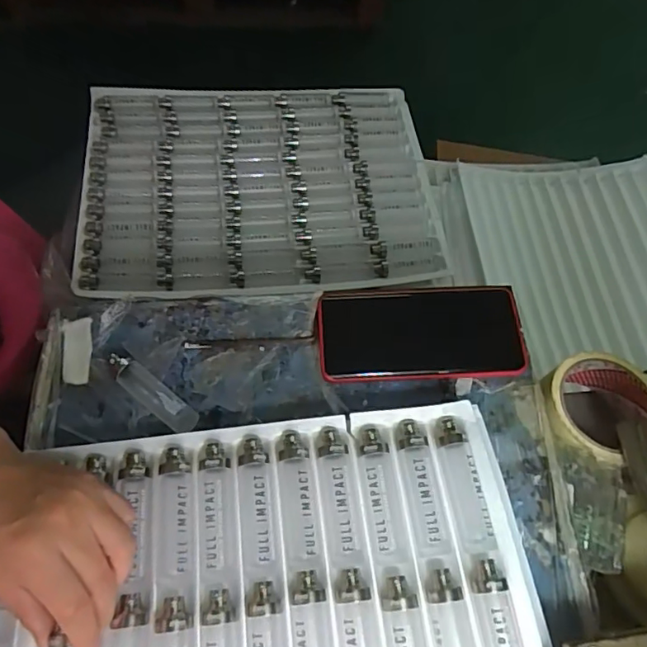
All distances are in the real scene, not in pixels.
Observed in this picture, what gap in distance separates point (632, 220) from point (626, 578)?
667 mm

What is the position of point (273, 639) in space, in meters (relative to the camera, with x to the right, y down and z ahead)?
(-0.029, 0.182, 0.304)

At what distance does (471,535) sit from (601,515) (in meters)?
0.114

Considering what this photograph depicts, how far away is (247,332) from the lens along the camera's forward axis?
43.3 cm

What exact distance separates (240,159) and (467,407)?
1.612 ft

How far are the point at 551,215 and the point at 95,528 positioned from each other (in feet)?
2.745

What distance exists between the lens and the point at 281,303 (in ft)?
1.437

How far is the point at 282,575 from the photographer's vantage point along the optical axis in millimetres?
325

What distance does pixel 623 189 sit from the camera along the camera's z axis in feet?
2.858

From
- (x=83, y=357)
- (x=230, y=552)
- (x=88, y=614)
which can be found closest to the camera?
(x=88, y=614)

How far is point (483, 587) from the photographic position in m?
0.323

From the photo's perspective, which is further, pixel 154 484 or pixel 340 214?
pixel 340 214

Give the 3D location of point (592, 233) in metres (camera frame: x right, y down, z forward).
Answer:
(0.456, -0.154, 0.904)

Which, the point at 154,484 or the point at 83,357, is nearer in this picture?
the point at 154,484

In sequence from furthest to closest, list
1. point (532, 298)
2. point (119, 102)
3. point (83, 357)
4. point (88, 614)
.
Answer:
point (532, 298)
point (119, 102)
point (83, 357)
point (88, 614)

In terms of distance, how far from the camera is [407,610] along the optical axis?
0.313 meters

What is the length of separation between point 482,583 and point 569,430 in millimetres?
156

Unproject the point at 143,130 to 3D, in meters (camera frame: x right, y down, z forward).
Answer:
(-0.247, -0.264, 0.709)

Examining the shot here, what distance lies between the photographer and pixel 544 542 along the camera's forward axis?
370 mm

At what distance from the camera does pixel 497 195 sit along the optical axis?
0.859 meters

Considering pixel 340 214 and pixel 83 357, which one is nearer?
pixel 83 357

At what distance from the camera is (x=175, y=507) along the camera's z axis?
33.4 centimetres

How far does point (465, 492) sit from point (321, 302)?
183 millimetres
